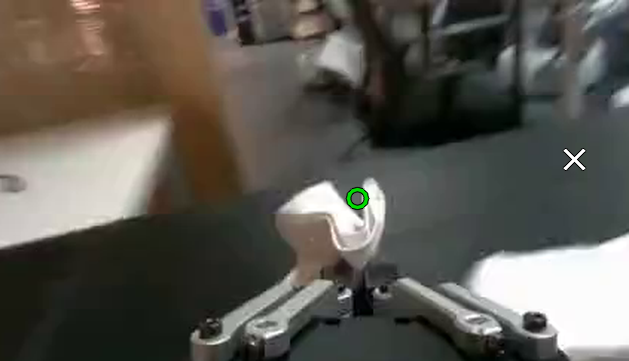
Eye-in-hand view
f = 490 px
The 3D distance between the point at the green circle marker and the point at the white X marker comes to 0.26 meters.
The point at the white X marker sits 0.56 meters from the camera.
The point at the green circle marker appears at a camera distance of 0.57 meters.
